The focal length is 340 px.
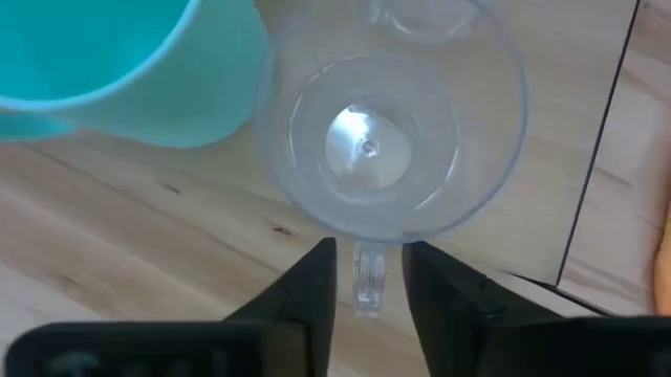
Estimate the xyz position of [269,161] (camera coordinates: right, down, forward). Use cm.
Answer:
(-4.2, -1.8, 21.7)

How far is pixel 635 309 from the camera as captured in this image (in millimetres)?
209

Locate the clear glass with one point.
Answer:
(388, 137)

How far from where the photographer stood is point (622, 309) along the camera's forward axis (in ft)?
0.69

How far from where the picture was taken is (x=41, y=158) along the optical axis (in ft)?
0.74

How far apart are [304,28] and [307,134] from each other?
0.224 feet

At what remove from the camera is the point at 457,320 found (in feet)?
0.22

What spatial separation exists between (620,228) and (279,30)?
0.808 feet

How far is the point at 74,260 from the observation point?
223 mm

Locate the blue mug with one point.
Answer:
(116,63)

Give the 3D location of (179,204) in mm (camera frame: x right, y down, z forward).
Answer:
(-102, 10, 222)

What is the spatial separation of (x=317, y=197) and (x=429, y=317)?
13.1 cm

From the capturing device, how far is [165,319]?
0.22 metres

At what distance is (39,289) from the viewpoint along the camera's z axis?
0.22 meters

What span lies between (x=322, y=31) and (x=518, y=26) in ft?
0.41

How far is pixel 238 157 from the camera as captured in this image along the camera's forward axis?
221mm
